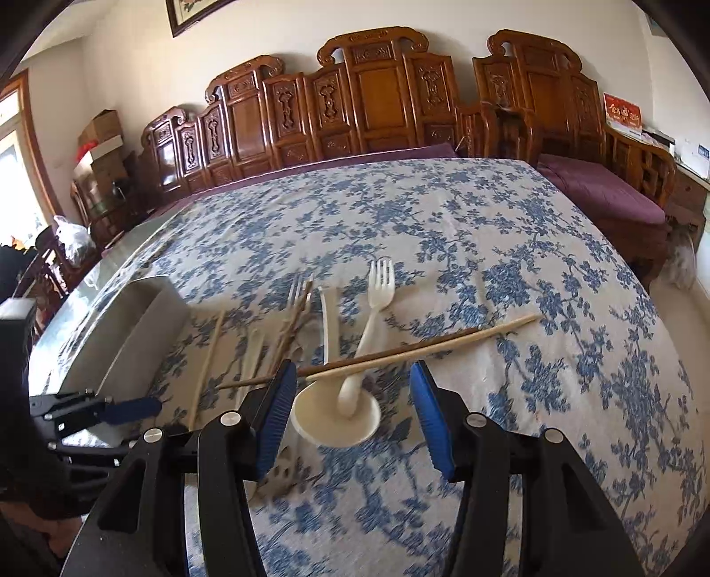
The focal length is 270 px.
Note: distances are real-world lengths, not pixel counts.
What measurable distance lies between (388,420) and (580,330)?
0.184 metres

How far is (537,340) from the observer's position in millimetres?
185

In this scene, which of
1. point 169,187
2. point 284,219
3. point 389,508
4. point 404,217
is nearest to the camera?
point 389,508

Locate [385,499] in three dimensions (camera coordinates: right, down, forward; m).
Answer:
(0.019, 0.118, 0.130)

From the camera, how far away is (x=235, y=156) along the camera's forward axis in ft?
4.162

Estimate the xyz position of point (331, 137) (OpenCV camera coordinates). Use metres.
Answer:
(-0.105, -0.768, 1.136)

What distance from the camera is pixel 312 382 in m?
0.201

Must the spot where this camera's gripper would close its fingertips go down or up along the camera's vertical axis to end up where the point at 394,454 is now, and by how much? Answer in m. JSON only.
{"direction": "down", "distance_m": 0.060}

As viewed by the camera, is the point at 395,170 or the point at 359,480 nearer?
the point at 359,480

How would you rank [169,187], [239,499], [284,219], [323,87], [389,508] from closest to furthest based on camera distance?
[239,499]
[389,508]
[284,219]
[323,87]
[169,187]

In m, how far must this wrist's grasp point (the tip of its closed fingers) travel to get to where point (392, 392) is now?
0.068

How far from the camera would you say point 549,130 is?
2.744 feet

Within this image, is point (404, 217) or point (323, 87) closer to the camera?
point (404, 217)

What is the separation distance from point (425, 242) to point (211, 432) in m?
0.296

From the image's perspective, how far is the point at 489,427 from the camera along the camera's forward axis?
6.9 centimetres

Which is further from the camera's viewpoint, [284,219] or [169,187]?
[169,187]

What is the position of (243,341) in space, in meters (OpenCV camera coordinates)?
(-0.106, 0.040, 0.248)

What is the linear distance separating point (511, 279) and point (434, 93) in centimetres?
114.3

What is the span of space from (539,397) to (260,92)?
1.576 meters

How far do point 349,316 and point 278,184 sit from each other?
0.506 m

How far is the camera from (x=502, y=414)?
0.151 metres

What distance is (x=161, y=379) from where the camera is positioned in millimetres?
228

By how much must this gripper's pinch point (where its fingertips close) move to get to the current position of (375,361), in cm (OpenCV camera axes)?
(1.5, 0.8, 6.4)

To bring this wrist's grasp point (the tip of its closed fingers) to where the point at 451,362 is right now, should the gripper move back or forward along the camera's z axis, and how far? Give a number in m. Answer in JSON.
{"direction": "forward", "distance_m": 0.062}

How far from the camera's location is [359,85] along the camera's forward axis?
97.5cm

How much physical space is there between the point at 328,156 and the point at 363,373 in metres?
1.243

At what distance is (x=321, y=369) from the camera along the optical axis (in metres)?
0.190
